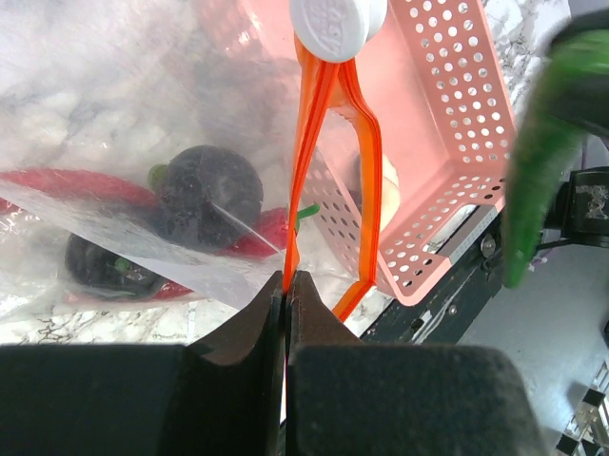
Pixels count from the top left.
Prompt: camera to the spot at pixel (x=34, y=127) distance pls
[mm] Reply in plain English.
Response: The distance from the camera to the spot at pixel (x=34, y=127) is 231 mm.

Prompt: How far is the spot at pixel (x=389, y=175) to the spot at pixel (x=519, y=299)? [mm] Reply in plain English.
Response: The direct distance between the spot at pixel (x=389, y=175) and the spot at pixel (x=519, y=299) works out to 333 mm.

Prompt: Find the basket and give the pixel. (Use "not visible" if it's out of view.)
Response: (x=457, y=114)

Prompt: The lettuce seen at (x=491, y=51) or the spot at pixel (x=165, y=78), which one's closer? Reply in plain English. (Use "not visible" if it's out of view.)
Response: not visible

